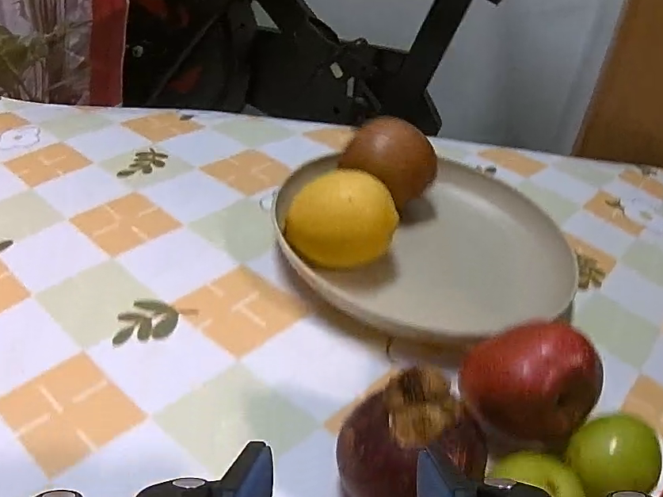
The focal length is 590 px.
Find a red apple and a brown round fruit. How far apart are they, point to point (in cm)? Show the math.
Red apple: pixel (532, 380), depth ≈ 23.9 cm
Brown round fruit: pixel (390, 154), depth ≈ 36.7 cm
Gap in the image plane ≈ 13.9 cm
Depth gap = 36.7 - 23.9 = 12.8 cm
Total distance = sqrt(gap in the image plane^2 + depth gap^2) = sqrt(13.9^2 + 12.8^2) = 18.9 cm
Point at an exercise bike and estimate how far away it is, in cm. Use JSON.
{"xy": [290, 8], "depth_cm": 100.4}
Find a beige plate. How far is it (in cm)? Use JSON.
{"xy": [481, 288], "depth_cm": 35.4}
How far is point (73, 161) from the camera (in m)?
0.404
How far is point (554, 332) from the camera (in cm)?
25.0
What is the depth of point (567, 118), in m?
1.189
